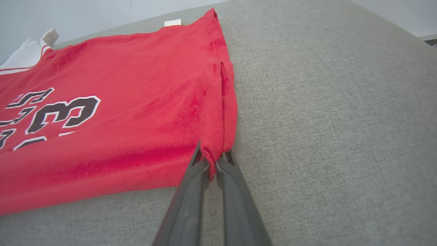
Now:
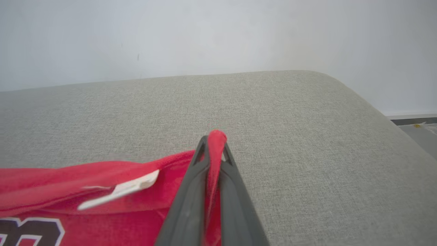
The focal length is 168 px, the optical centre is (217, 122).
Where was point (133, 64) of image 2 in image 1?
[125, 14]
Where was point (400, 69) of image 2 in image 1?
out of view
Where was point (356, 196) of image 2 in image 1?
[337, 59]
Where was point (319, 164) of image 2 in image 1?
[304, 43]
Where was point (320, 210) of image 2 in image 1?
[303, 70]
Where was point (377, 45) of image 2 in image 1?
out of view
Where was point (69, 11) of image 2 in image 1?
out of view
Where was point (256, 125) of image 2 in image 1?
[247, 27]
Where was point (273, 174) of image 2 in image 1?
[263, 54]
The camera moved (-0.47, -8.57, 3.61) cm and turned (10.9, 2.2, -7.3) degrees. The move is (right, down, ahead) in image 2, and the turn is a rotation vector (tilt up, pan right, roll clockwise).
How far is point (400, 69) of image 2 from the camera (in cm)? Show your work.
Same point in image 1: out of view, so can't triangulate
Depth by eye ≈ 53.0 cm
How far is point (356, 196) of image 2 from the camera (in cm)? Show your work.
Same point in image 1: (337, 59)
Lens distortion: too large to triangulate
Depth by eye ≈ 15.2 cm
